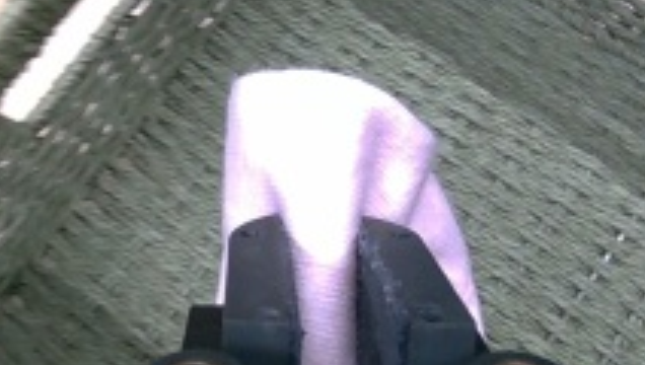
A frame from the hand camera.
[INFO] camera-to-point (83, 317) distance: 260 mm
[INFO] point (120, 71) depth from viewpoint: 238 mm
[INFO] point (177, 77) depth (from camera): 282 mm
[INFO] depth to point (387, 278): 86 mm
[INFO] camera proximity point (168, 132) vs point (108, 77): point (108, 77)
